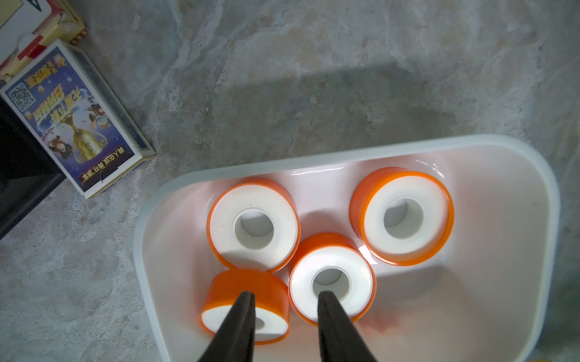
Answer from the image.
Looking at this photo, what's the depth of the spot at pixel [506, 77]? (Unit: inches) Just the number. 6.3
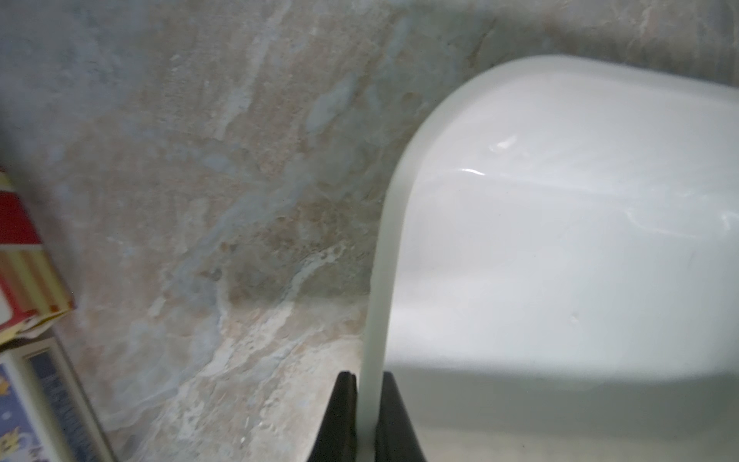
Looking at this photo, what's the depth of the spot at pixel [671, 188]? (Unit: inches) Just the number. 5.7
